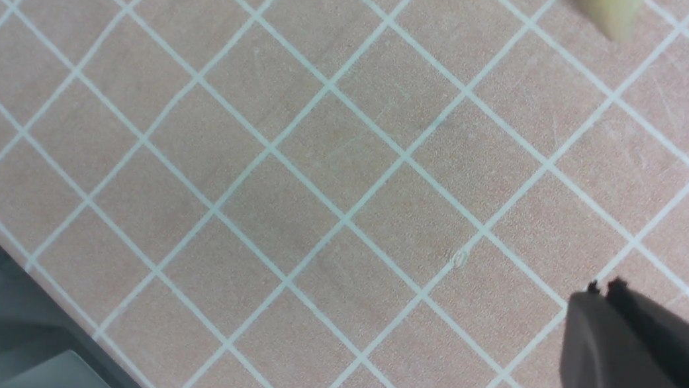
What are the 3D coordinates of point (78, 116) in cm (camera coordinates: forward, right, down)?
(29.6, -12.8, -3.8)

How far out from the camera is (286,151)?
0.278 meters

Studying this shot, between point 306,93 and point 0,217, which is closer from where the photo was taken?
point 306,93

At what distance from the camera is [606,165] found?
254mm

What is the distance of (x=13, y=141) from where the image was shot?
11.85 inches

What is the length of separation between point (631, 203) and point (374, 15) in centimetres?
13.9

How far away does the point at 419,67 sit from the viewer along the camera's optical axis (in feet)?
0.880

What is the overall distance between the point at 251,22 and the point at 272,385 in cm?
16.7

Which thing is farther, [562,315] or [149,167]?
[149,167]

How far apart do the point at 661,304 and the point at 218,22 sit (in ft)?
0.765

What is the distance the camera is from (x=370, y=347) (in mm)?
268

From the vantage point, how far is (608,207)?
25.3cm

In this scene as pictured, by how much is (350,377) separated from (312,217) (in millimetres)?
74

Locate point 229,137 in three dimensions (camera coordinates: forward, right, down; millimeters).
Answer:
(282, -54, -26)

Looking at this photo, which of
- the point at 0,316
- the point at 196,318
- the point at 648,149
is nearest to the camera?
the point at 648,149

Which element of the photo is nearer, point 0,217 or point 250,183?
point 250,183

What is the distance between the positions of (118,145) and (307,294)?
0.378 ft

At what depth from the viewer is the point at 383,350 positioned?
0.877 feet

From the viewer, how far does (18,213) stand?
0.299 metres

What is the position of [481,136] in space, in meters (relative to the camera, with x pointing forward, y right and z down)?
(0.263, 0.060, -0.025)

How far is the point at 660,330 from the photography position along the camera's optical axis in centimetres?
9.2

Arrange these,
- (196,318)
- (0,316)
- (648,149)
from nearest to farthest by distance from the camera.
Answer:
(648,149) < (196,318) < (0,316)
